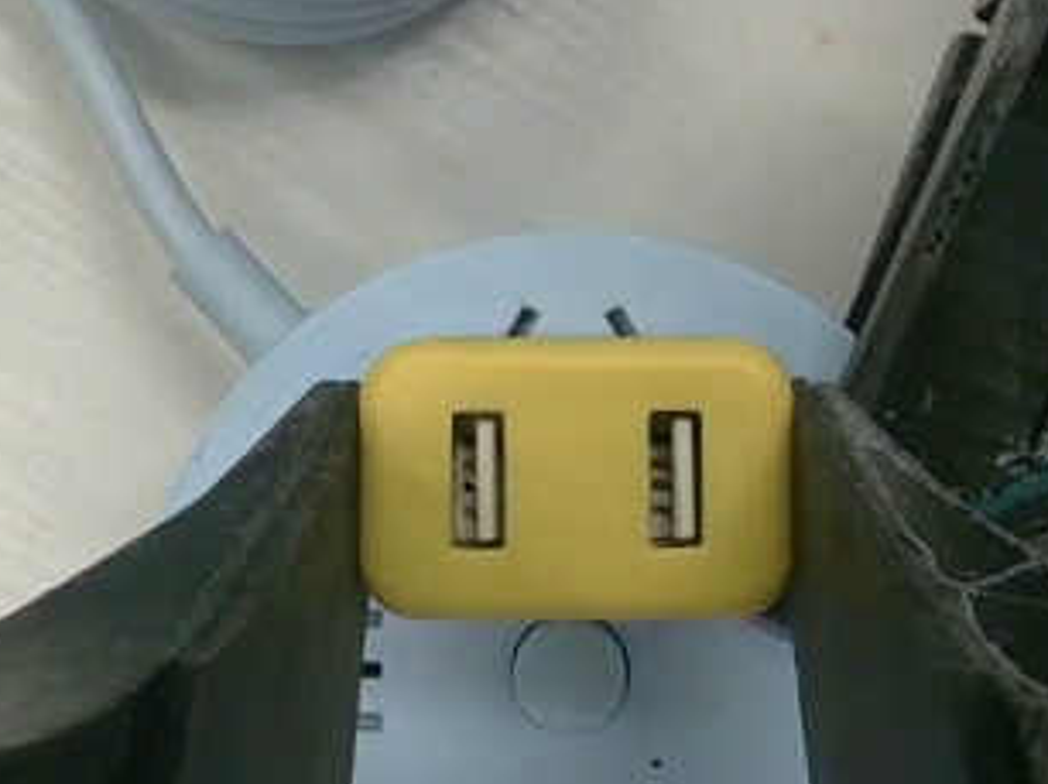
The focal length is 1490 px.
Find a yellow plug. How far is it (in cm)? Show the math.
Location: (577, 477)
Edge pixels: (577, 340), (577, 621)
Apparent span = 621 - 340 = 281 px
Actual span ~ 2.6 cm
Depth = focal length * actual span / apparent span = 1490 * 2.6 / 281 = 13.8 cm
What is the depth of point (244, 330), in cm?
21.4
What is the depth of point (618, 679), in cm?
18.7
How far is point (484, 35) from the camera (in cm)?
25.1
